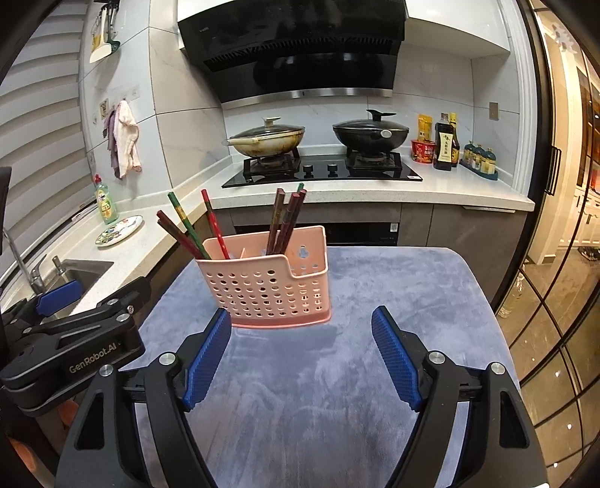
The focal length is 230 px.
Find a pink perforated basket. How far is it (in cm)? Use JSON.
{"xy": [270, 289], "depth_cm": 32.0}
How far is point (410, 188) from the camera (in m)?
0.681
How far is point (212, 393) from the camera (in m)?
0.271
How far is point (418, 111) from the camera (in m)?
0.960
